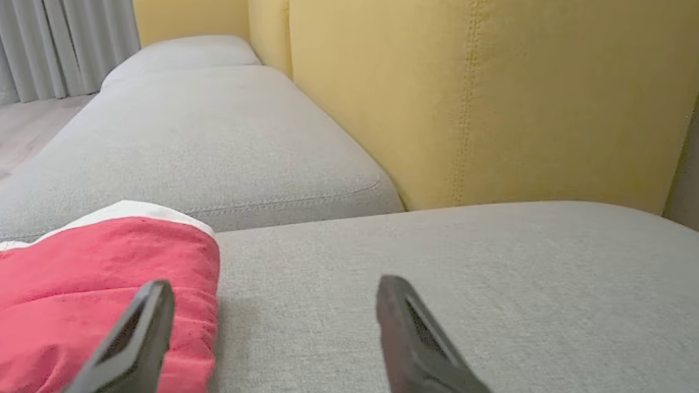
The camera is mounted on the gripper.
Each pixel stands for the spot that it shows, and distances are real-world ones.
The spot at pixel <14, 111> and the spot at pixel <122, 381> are 356.7 cm apart.
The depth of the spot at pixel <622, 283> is 34.4 cm.
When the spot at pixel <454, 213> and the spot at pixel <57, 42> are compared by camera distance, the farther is the spot at pixel <57, 42>.
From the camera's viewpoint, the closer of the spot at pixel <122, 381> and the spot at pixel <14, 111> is the spot at pixel <122, 381>.
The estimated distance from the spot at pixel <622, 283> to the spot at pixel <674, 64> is 36.2 cm.
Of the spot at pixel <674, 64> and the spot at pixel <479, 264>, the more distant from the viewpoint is the spot at pixel <674, 64>.
